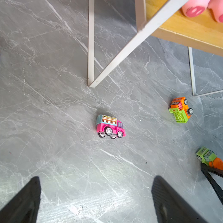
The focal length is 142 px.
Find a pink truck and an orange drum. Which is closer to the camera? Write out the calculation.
Pink truck: at (110, 126), depth ≈ 24.0 cm
Orange drum: at (209, 158), depth ≈ 32.8 cm
Comparison: 24.0 < 32.8
Closer: pink truck
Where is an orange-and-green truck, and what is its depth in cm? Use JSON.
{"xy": [181, 110], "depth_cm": 30.7}
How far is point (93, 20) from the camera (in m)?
0.29
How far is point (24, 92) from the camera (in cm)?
22.4
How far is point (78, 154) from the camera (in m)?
0.24
